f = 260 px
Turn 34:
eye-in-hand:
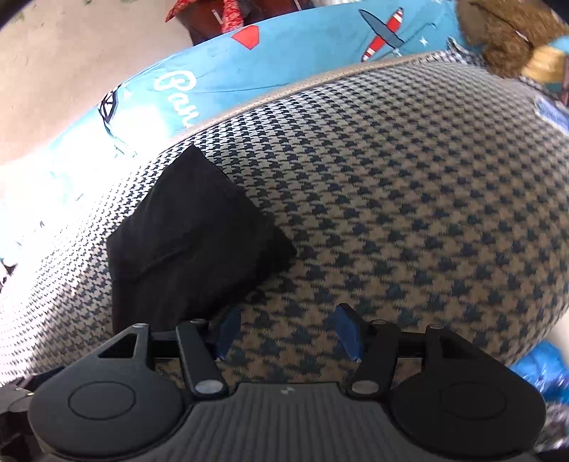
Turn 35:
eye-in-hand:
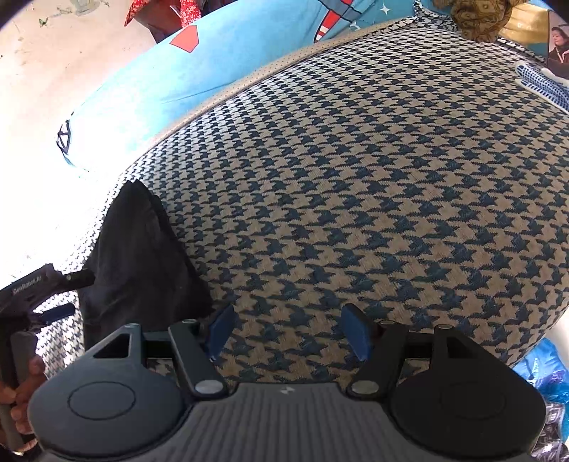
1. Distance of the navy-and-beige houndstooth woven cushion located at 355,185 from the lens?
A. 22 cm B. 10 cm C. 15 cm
A
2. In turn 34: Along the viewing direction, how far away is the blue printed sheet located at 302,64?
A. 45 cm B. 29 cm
A
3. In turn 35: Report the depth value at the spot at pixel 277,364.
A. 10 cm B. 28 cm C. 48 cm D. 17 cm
D
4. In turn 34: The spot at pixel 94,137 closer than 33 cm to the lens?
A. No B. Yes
A
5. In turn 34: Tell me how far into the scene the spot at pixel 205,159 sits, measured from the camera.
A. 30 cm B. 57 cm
A
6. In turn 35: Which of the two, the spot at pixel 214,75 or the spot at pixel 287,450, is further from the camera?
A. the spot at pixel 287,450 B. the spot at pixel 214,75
B
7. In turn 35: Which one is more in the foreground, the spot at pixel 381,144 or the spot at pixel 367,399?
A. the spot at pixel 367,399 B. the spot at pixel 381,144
A
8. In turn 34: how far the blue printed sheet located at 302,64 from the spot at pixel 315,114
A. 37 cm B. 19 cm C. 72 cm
B
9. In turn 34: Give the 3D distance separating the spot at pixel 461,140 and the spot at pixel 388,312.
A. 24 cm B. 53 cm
A
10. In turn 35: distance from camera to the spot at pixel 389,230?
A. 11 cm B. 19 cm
B
